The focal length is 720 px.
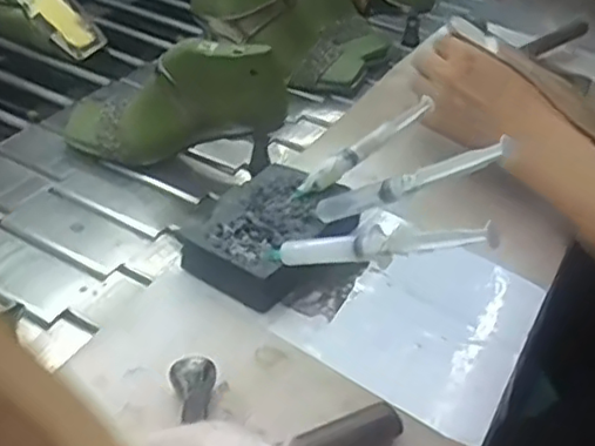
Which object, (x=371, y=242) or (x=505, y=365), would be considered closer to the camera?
(x=371, y=242)

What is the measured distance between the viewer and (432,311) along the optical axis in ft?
1.718

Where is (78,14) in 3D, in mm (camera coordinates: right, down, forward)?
(-281, -267, 928)

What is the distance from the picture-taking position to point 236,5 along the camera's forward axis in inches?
34.32

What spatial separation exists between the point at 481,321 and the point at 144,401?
9.60 inches

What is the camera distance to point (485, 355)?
498 millimetres

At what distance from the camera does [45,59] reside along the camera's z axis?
0.888 m

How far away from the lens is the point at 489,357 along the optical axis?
1.633 ft

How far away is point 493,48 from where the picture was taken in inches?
26.69

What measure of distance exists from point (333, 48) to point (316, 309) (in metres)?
0.474

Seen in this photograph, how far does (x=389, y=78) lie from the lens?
81.0cm

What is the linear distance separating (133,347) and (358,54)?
569 mm

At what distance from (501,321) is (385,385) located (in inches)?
4.51

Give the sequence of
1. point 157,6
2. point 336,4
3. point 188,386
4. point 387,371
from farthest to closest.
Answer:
point 157,6 → point 336,4 → point 387,371 → point 188,386

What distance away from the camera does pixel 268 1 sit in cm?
87.0

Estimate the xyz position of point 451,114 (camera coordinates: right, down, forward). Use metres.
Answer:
(0.135, -0.095, 0.629)

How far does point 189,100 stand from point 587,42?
52.1 cm

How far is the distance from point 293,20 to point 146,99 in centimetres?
25.7

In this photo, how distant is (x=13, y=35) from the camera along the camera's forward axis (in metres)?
0.903

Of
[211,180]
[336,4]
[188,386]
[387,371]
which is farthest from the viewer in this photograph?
[336,4]

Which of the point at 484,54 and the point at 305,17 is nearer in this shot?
the point at 484,54

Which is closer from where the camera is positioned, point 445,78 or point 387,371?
point 387,371

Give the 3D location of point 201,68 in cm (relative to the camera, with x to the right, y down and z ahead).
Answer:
(-9.0, -14.5, 67.7)
